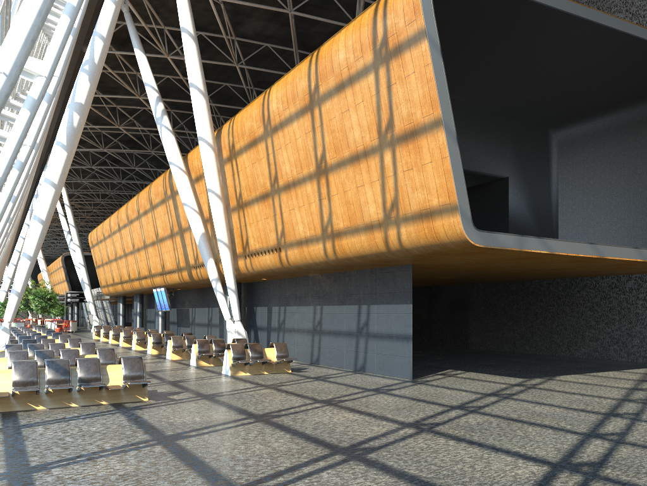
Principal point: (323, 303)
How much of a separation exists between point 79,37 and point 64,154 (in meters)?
11.9

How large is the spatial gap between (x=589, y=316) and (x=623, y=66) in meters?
9.64

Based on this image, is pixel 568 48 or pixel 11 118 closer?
pixel 11 118

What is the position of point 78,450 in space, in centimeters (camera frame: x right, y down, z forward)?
(-314, 187, 712)

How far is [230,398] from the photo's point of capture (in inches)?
450

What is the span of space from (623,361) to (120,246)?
28.9m

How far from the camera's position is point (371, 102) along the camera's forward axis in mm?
11893

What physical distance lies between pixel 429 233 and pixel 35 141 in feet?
23.6

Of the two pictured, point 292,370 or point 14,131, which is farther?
point 292,370

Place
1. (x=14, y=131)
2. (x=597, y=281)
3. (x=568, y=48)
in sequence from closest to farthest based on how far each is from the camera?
(x=14, y=131), (x=568, y=48), (x=597, y=281)

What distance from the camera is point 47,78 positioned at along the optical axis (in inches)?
220

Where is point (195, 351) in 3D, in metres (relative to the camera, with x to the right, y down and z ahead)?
(-4.17, 1.56, 18.16)

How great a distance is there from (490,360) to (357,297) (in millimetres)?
6836

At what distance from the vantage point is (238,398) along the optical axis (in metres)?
11.4

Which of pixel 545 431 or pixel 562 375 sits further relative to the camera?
pixel 562 375

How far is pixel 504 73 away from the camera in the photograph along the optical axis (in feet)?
51.2

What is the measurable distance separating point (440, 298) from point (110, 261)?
77.7ft

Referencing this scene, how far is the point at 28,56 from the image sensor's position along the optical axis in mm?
3140

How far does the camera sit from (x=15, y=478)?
233 inches

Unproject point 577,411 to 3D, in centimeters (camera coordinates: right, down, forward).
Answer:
(458, 193, 1003)

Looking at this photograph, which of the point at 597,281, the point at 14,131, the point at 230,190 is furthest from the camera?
the point at 597,281

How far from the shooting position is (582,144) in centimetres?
2038

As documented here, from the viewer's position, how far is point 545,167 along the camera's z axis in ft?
68.4
